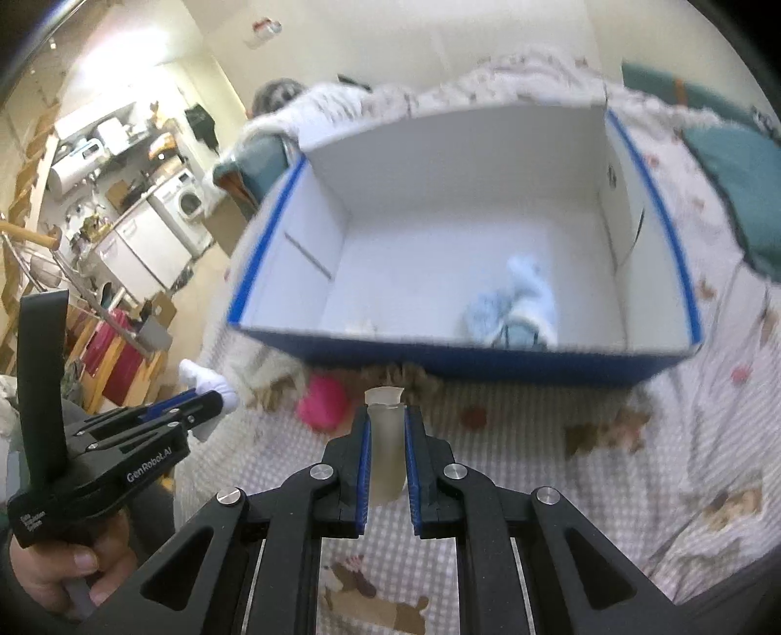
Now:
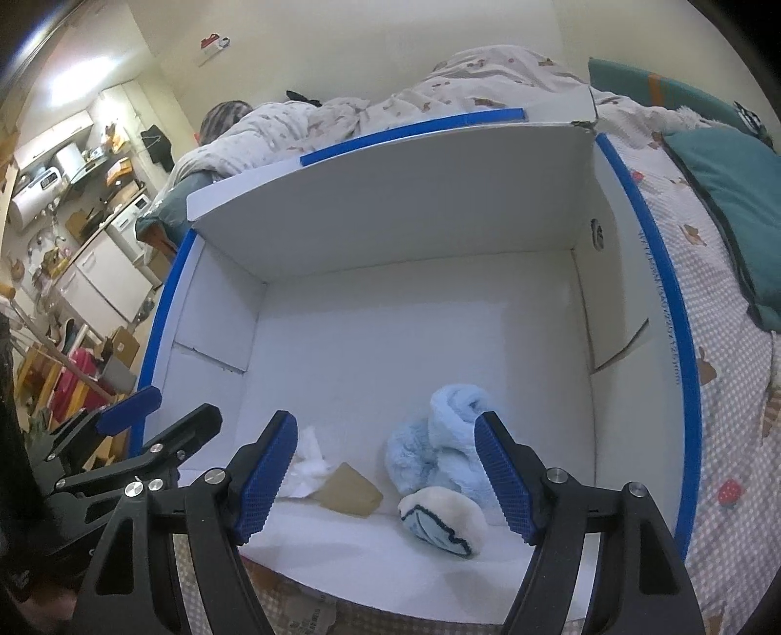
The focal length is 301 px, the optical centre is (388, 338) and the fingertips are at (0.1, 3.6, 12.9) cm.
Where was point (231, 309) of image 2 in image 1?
[326, 224]
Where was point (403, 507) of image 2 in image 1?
[487, 340]
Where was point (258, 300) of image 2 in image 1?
[345, 225]
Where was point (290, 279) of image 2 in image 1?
[375, 210]
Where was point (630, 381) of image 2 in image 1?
[640, 260]
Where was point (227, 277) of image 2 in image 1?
[325, 198]
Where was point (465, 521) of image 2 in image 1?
[543, 328]
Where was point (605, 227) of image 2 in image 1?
[616, 172]
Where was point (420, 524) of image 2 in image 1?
[507, 339]
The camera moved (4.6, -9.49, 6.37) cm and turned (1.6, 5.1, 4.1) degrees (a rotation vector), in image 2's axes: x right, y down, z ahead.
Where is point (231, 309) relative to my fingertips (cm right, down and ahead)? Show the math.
Match in image 1: (326, 224)
Lens distortion: too large to triangulate
Depth by eye ~ 28.0 cm
Right of the camera ~ -16.2 cm
Down from the camera ~ -3.0 cm
Offset = (right, down, depth) - fingertips = (-16.2, -3.0, 28.0) - (0.1, 3.6, 12.9) = (-16.3, -6.6, 15.1) cm
Would closing now pinch that exact spot? no
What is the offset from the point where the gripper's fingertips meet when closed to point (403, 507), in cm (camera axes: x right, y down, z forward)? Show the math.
Match in image 1: (487, 340)
Lens distortion: too large to triangulate
Depth by eye ~ 15.2 cm
Right of the camera ~ 0.9 cm
Down from the camera ~ 9.6 cm
Offset = (right, down, depth) - fingertips = (0.9, 9.6, 15.2) - (0.1, 3.6, 12.9) = (0.8, 6.0, 2.3) cm
Would closing now pinch that exact spot? no
